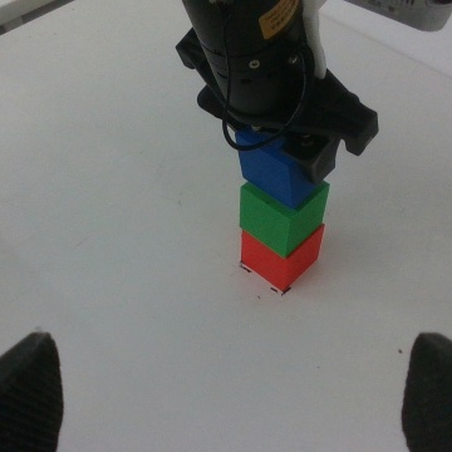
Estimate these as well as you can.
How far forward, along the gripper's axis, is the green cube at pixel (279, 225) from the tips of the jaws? 12.1in.
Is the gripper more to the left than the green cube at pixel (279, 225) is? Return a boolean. True
